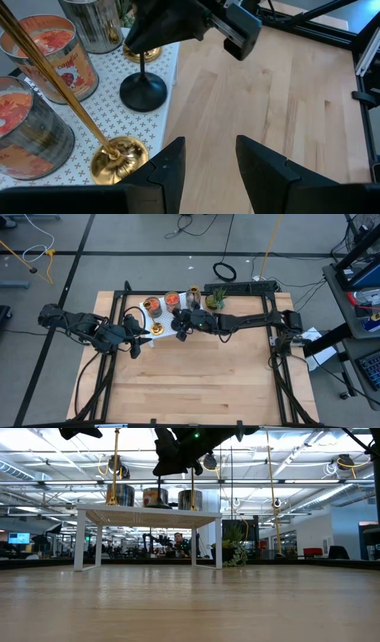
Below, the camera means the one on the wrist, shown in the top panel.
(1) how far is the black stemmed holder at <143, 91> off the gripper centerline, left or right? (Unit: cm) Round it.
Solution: left by 8 centimetres
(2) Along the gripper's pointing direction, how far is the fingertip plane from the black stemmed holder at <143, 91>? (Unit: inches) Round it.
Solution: 6 inches
